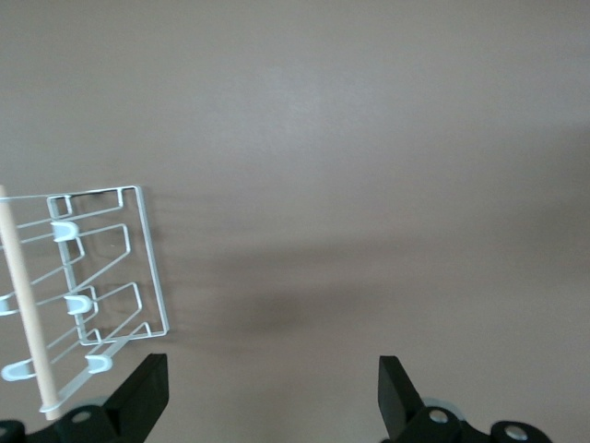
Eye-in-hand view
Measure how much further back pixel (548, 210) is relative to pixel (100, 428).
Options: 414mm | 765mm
414mm

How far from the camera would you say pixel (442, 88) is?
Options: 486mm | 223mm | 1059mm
486mm

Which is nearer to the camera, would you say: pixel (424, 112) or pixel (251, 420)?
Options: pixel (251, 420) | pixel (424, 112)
pixel (424, 112)

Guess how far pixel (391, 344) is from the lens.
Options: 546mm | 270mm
546mm

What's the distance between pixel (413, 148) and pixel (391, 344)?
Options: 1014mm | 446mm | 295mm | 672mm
295mm

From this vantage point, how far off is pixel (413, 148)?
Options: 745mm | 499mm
499mm

